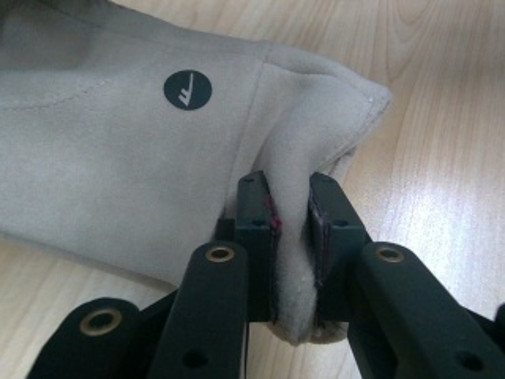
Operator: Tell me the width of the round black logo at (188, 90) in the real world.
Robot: It measures about 2.4 cm.
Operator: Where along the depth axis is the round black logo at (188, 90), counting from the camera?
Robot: It's roughly 17.0 cm from the lens.
